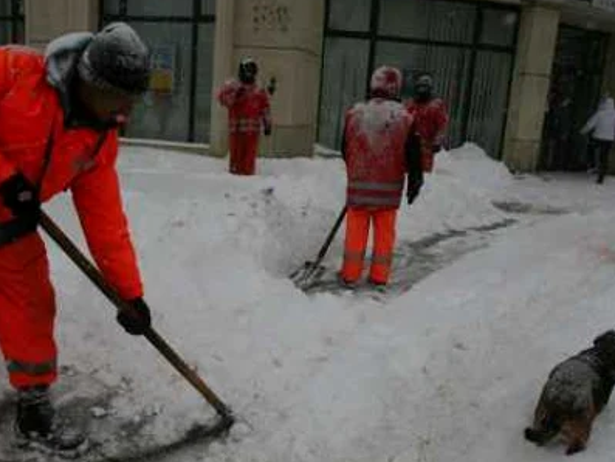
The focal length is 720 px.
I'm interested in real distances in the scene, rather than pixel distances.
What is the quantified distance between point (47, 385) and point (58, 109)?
1265 mm

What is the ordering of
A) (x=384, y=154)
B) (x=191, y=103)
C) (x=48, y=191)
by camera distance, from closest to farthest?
(x=48, y=191) < (x=384, y=154) < (x=191, y=103)

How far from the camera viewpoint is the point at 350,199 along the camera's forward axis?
6085 mm

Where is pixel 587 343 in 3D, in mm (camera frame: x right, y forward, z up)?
(1640, 4323, -663)

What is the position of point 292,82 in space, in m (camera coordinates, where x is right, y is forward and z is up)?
(-0.26, 11.89, 2.42)

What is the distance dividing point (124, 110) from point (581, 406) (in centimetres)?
221

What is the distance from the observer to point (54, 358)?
3206 millimetres

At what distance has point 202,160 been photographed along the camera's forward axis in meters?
11.8

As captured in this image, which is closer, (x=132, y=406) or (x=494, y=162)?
(x=132, y=406)

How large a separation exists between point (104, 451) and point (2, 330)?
0.72 metres

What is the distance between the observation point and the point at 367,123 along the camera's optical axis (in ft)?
19.6

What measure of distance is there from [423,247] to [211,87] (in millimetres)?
6276

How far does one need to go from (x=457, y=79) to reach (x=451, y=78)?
143mm

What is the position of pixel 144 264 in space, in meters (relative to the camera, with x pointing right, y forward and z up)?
(-1.18, 5.12, -0.24)

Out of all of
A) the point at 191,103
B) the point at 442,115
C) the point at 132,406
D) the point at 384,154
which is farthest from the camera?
the point at 191,103

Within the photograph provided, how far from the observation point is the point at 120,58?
2.67m

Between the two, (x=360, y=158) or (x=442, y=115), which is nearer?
(x=360, y=158)

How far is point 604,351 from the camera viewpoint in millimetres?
3406

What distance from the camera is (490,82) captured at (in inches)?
555

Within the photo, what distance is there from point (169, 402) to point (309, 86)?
9313 mm

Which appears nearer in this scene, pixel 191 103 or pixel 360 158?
pixel 360 158

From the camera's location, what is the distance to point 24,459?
302 centimetres

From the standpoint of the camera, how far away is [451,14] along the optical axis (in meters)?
13.3
